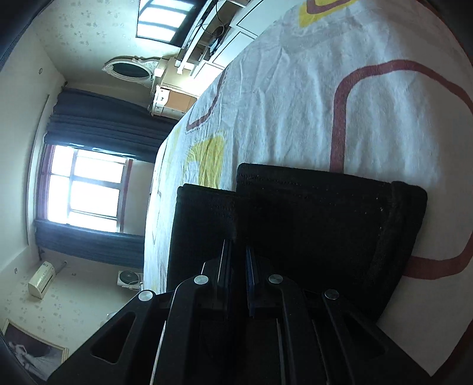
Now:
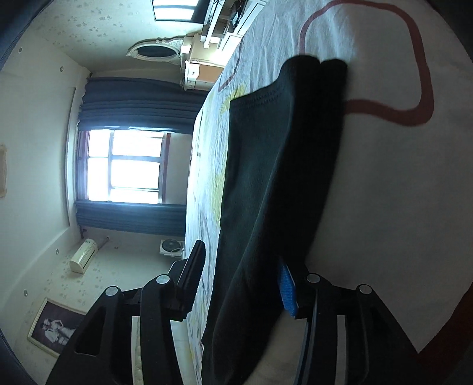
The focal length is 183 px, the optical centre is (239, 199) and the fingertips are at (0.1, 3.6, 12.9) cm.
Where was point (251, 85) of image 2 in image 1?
[235, 143]
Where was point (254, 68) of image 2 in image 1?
[240, 119]
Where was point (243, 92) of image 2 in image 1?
[221, 148]
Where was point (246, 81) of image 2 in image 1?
[227, 134]
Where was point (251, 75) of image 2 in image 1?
[236, 129]
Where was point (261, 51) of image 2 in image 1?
[254, 97]
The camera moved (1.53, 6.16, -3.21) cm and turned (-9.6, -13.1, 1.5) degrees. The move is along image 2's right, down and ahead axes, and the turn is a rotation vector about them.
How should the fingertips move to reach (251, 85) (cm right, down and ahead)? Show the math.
Same point in image 1: (235, 143)
Lens distortion: too large to triangulate
Estimated depth ~ 24.0 cm
Right of the camera ~ 1.7 cm
Down from the camera ~ -17.4 cm
Offset = (right, down, depth) - fingertips = (1.7, -17.4, 24.0) - (0.1, 3.6, 12.9) = (1.6, -21.0, 11.1) cm
Would the fingertips close on that exact spot? no
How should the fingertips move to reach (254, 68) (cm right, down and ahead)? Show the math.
Same point in image 1: (240, 119)
Lens distortion: too large to triangulate
Estimated depth ~ 23.0 cm
Right of the camera ~ 2.2 cm
Down from the camera ~ -20.3 cm
Offset = (right, down, depth) - fingertips = (2.2, -20.3, 23.0) - (0.1, 3.6, 12.9) = (2.1, -23.9, 10.1) cm
Would the fingertips close on that exact spot? no
